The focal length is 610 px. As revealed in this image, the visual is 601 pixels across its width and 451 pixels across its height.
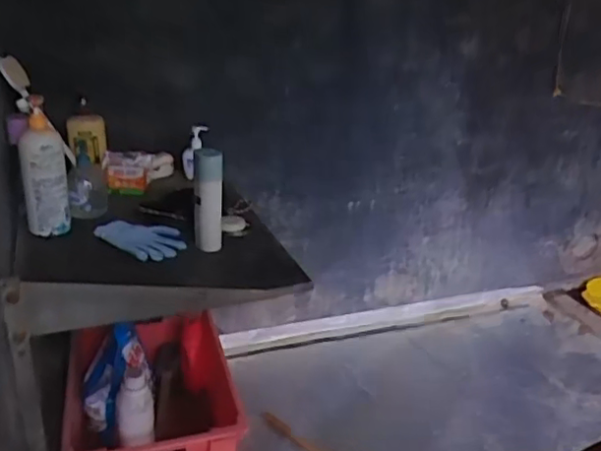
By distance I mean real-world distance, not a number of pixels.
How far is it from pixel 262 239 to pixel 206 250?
0.376 ft

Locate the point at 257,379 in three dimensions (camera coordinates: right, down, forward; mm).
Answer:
(-118, 420, 1678)

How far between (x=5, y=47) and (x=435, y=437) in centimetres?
140.8

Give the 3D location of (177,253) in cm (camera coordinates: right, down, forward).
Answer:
(-23.0, 5.3, 116.1)

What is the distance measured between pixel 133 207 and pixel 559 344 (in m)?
1.37

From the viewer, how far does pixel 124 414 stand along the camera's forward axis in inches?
50.83

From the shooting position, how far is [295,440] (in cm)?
153.1

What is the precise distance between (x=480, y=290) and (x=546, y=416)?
0.57 meters

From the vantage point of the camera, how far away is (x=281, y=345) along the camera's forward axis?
1890 millimetres

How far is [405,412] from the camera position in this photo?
160.0 cm

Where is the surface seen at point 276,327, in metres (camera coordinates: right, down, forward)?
(-0.073, 0.318, 1.922)

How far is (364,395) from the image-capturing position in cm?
165.5

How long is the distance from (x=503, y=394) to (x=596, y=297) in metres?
0.67

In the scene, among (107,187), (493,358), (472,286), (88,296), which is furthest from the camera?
(472,286)

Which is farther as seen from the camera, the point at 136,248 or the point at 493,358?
the point at 493,358

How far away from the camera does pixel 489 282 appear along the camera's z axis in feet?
6.79

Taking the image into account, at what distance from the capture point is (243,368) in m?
1.72

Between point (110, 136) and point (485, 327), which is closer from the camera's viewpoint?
point (110, 136)

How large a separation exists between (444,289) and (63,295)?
1.37 meters

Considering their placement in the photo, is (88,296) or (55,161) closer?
(88,296)

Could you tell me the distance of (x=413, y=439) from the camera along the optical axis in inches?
60.07

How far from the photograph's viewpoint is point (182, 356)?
1.61 metres

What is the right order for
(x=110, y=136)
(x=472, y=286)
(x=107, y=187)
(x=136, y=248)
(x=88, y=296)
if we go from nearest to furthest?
(x=88, y=296) → (x=136, y=248) → (x=107, y=187) → (x=110, y=136) → (x=472, y=286)
